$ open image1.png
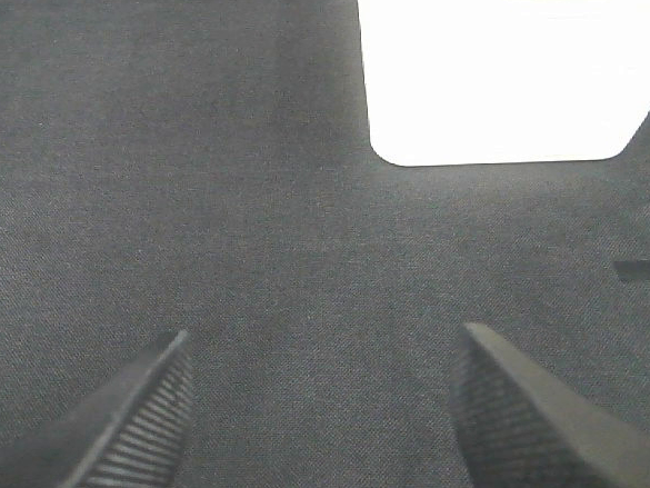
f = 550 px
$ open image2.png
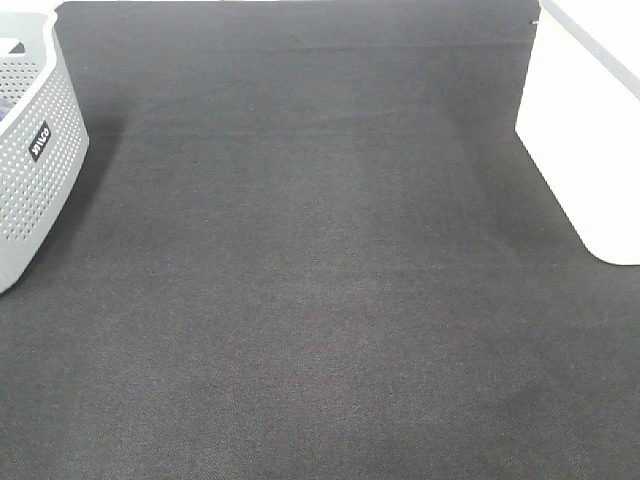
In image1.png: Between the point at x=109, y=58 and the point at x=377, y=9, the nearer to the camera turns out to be the point at x=377, y=9.
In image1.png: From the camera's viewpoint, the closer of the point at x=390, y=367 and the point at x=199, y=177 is the point at x=390, y=367.
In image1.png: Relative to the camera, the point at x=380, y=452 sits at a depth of 34.0 cm.
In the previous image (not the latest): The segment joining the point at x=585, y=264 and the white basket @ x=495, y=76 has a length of 15.3 cm.
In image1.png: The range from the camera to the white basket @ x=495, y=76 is 38.7 cm.
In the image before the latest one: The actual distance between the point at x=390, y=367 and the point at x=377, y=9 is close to 23.1 cm.
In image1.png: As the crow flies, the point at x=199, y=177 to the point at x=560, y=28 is 29.8 cm.
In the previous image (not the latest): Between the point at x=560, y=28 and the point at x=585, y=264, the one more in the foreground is the point at x=560, y=28.
